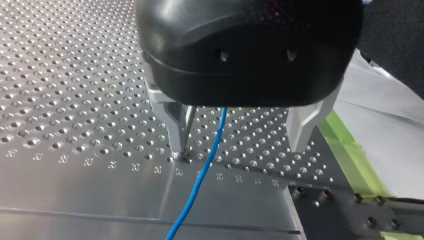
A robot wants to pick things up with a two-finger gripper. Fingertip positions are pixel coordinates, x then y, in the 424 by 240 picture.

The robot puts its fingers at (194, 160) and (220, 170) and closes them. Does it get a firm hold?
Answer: Yes

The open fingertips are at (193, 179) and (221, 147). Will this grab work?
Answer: No

